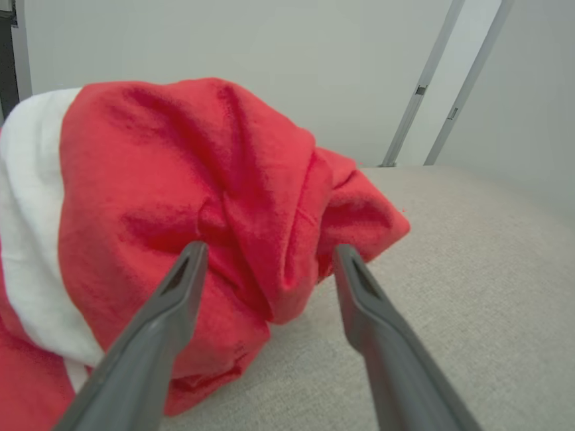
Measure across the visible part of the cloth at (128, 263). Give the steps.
Actual size ≈ 15.4 cm
Edge pixels: (6, 121), (229, 381)
Size in the image = √((229 - 6)² + (381 - 121)²) = 343 px
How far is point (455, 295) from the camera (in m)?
0.294
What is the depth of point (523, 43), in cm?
74.5
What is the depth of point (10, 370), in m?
0.125
